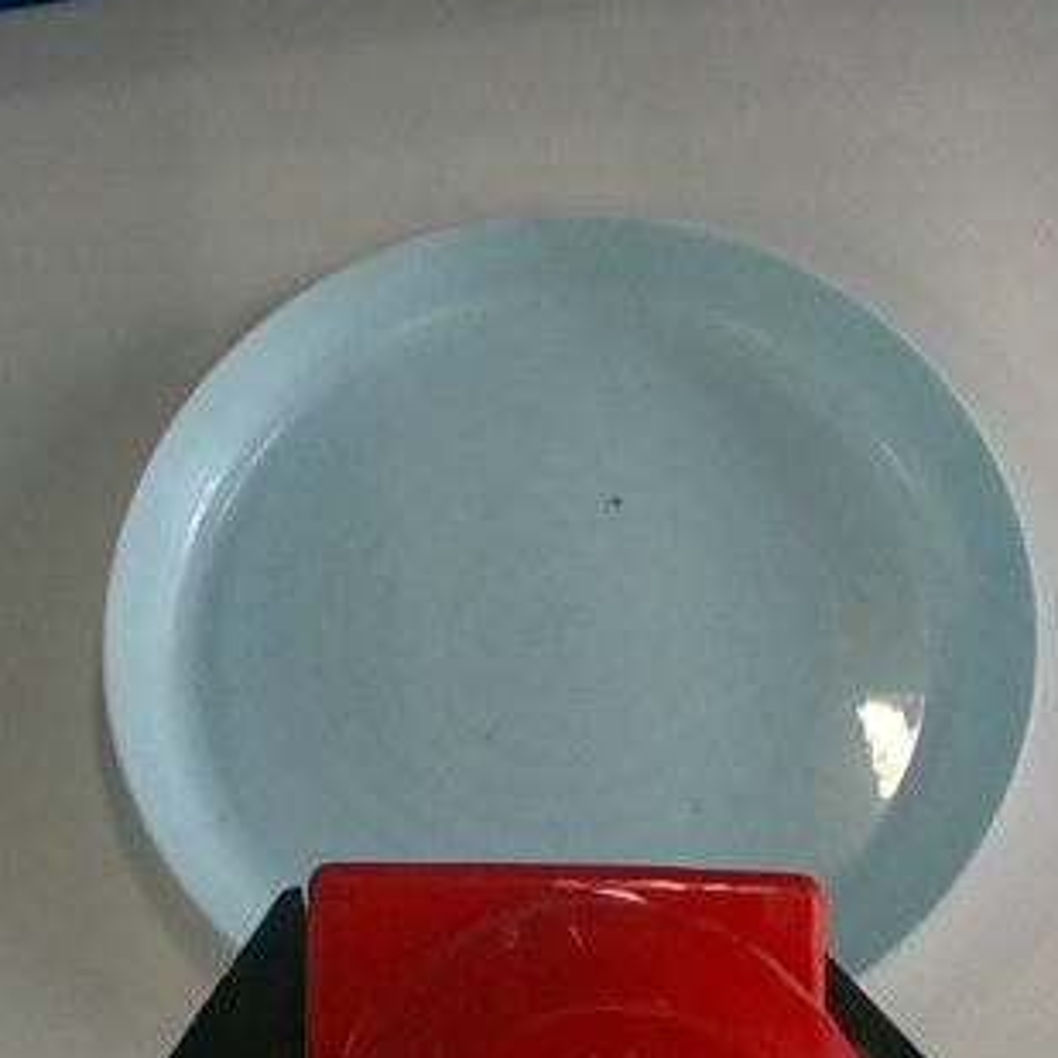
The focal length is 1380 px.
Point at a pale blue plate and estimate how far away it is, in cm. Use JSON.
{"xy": [566, 587], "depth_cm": 29.1}
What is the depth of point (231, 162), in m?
0.353
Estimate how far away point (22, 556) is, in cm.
31.2
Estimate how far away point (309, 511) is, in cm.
30.3
